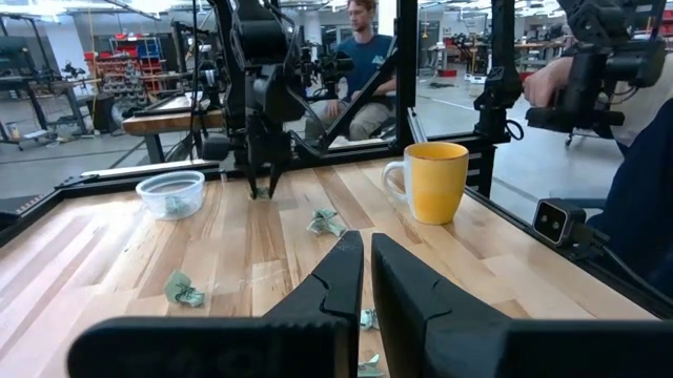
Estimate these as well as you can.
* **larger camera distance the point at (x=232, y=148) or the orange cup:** The point at (x=232, y=148).
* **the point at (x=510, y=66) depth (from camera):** 74 cm.
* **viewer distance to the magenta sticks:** Can't see any magenta sticks.
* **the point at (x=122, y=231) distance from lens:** 53 cm.
